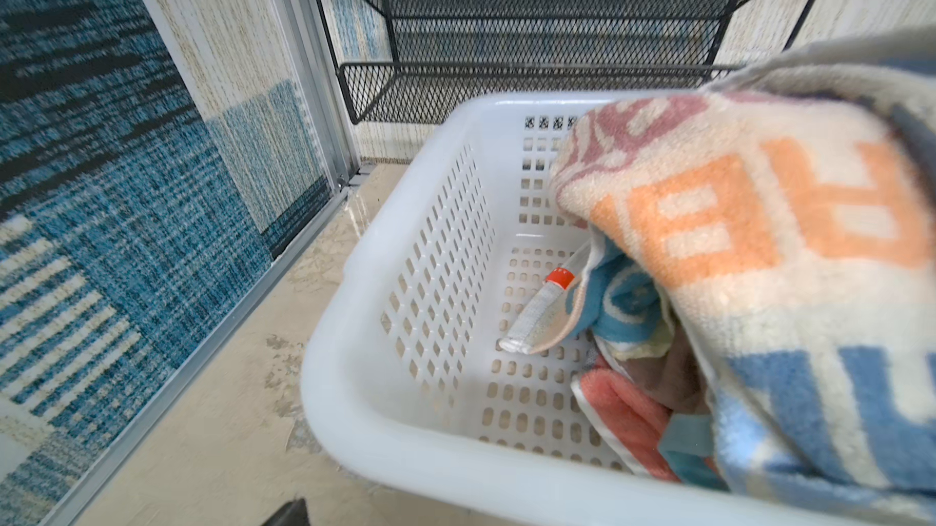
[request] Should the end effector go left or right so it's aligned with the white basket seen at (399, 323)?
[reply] Easy: left.
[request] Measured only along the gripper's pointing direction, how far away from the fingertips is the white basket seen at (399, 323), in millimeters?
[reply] 63 mm in the pointing direction.
